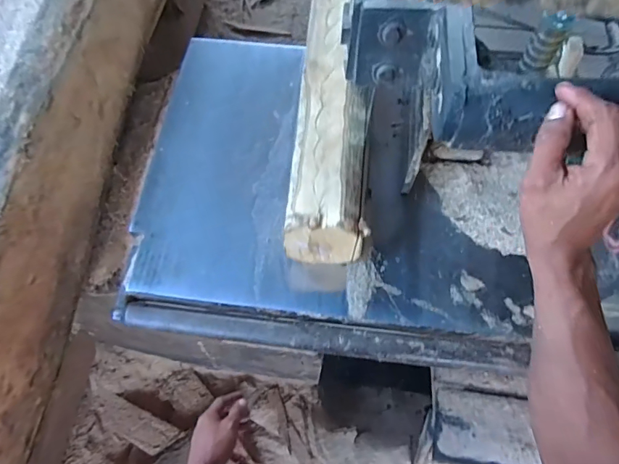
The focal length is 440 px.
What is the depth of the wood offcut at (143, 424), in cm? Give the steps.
Edge pixels: (94, 395), (176, 440)
True span ≈ 29.0 cm
Span in the image = √((176 - 94)² + (440 - 395)²) = 94 px
Depth = focal length × true span / span in the image = 440 × 29.0 / 94 = 135.7 cm
